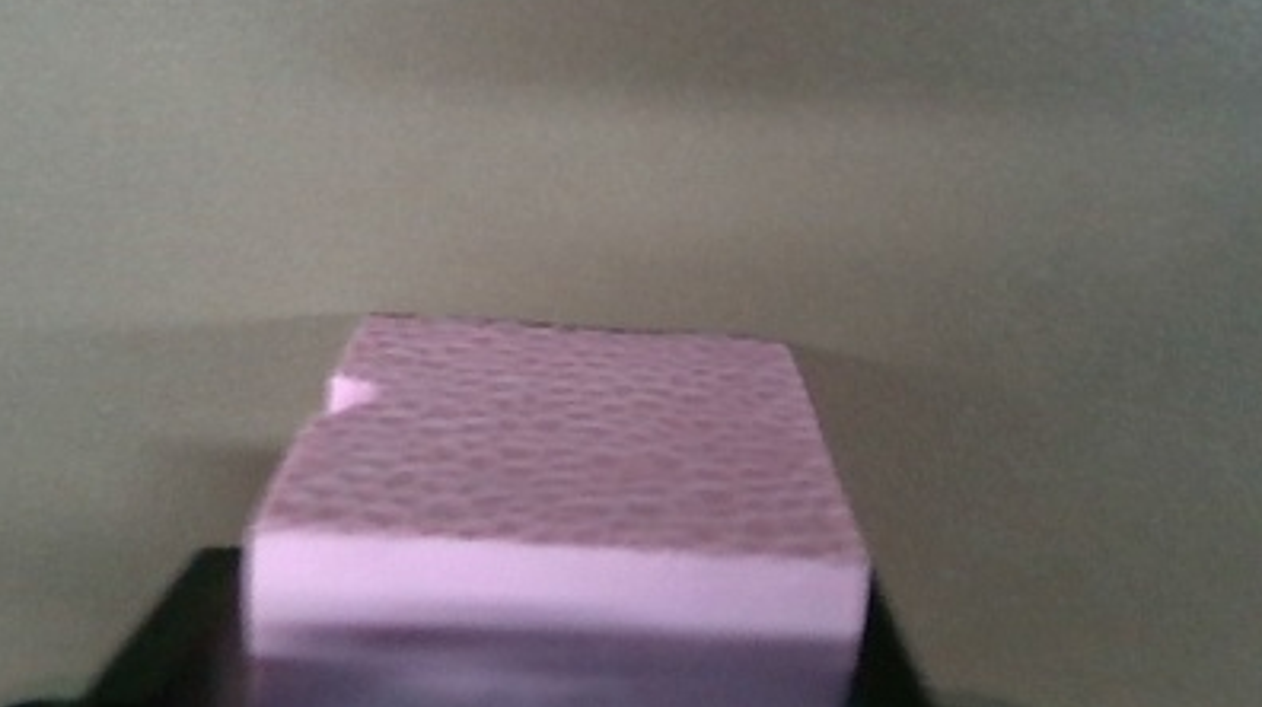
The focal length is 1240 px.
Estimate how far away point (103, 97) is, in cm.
16.7
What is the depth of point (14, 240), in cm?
17.2
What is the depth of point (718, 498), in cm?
13.1
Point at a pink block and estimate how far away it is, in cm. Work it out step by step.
Location: (559, 568)
Endpoints: (250, 622), (858, 622)
Size in the image = 858 - 250 = 608 px
Real size ≈ 5.9 cm
Depth = focal length · real size / size in the image = 1240 · 5.9 / 608 = 12.0 cm
